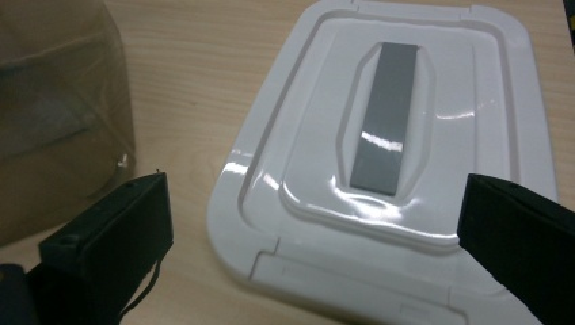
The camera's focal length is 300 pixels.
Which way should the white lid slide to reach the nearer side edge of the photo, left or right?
right
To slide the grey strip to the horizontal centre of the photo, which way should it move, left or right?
left
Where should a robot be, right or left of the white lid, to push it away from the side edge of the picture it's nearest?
right
